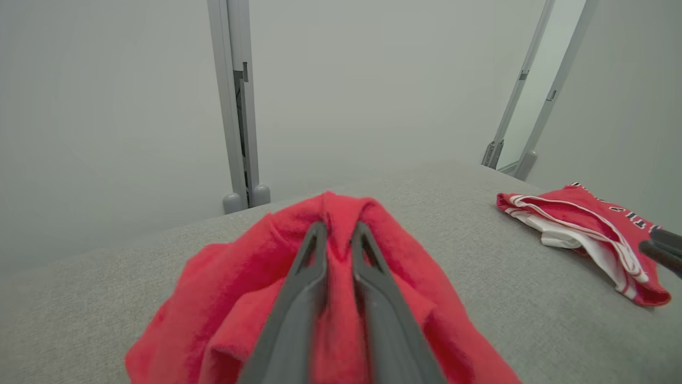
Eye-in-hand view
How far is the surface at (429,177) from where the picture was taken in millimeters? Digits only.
547
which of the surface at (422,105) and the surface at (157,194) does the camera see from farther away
surface at (422,105)
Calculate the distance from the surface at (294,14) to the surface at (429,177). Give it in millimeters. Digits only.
396
